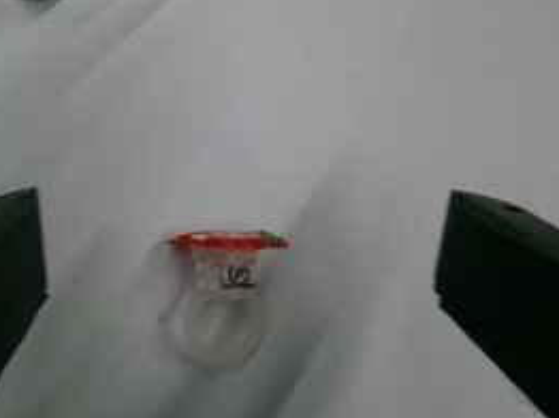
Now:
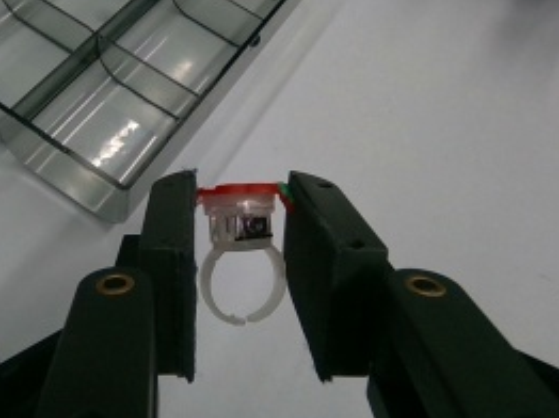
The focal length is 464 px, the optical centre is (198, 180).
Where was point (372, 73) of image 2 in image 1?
out of view
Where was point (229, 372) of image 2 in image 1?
[189, 206]
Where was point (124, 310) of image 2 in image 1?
on the gripper
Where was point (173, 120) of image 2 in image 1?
out of view
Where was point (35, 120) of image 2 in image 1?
out of view
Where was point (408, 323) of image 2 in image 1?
on the gripper
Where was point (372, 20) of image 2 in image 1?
out of view
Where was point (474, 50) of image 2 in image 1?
out of view
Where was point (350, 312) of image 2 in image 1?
on the gripper
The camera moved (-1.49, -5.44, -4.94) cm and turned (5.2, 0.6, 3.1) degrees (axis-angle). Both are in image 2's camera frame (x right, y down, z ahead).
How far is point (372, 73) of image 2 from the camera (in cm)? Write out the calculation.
In image 1: out of view, so can't triangulate
Depth by eye ≈ 25.6 cm
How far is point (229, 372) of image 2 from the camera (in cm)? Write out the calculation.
In image 1: (189, 206)
Lens distortion: small
Without the rotation = (189, 206) rotated by (-5.2, -0.6, -3.1) degrees = (187, 249)
Disparity in y = 249 - 372 = -123 px
Pixels from centre = 249 - 180 = 69 px
Depth = (focal length × move down - pixels from centre × move ahead) / disparity = (464 × (-5.44) - 69 × (-4.94)) / (-123) = (-2524.16 - (-340.86)) / (-123) = -2183.3 / (-123) = 17.8 cm
